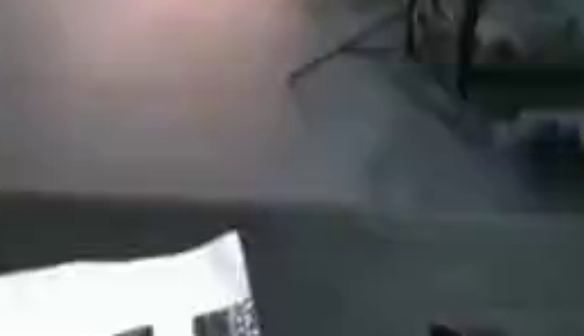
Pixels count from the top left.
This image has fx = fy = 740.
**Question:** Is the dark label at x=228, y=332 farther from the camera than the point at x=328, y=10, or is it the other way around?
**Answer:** the point at x=328, y=10

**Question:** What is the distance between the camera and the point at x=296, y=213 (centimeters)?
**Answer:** around 38.0 cm

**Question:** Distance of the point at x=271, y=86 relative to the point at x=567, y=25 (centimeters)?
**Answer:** around 120.7 cm

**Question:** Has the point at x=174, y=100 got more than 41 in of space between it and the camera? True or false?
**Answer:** true

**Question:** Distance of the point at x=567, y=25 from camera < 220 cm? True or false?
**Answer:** false

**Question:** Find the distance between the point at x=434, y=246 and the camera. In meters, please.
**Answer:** around 0.357 m

